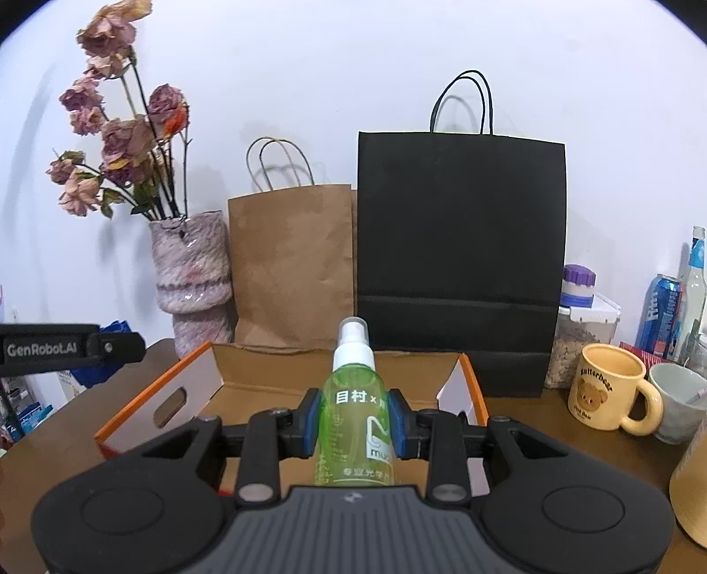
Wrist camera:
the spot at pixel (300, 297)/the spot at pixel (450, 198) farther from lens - the spot at pixel (300, 297)
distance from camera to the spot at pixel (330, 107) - 43 centimetres
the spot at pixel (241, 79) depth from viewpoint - 43 centimetres
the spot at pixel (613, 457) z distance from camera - 26 centimetres
